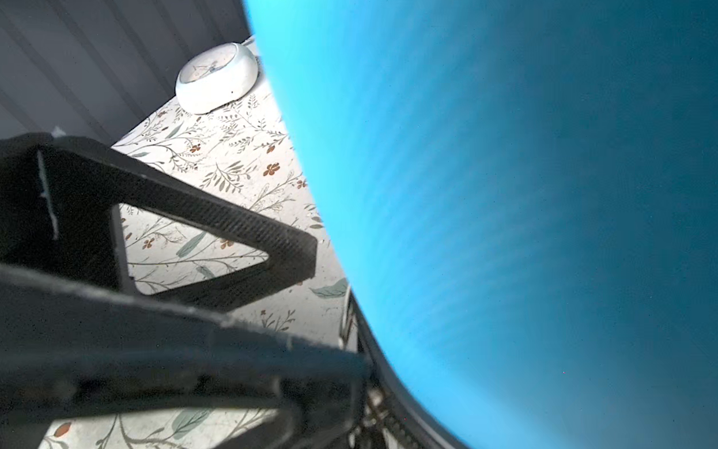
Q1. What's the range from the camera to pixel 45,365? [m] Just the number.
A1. 0.046

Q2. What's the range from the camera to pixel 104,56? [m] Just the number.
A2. 0.519

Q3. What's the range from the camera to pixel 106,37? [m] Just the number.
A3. 0.514

